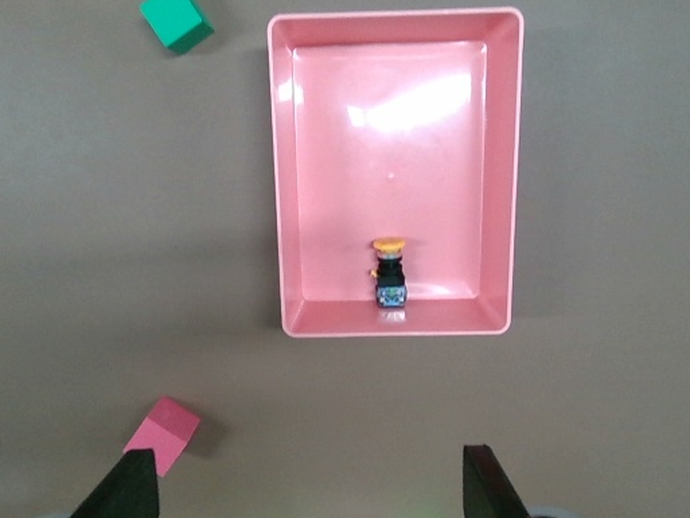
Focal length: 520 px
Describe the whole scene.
A pink rectangular plastic tray sits on a grey surface, holding a small dark object with a yellow top and a blue patterned end. A green block lies to the upper left of the tray and a pink block lies to the lower left. The dark tips of a gripper show at the bottom edge.
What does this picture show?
It shows a gripper's view of a pink tray with a small object in it and two coloured blocks on a grey surface.
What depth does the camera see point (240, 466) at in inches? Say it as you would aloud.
twenty-eight inches
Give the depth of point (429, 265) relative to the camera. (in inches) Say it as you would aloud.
twenty-five inches
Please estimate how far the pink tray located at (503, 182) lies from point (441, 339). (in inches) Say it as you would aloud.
eight inches
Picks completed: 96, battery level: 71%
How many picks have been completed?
96 picks have been completed.
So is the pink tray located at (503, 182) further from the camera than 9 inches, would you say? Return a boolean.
true
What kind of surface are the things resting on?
A plain grey surface
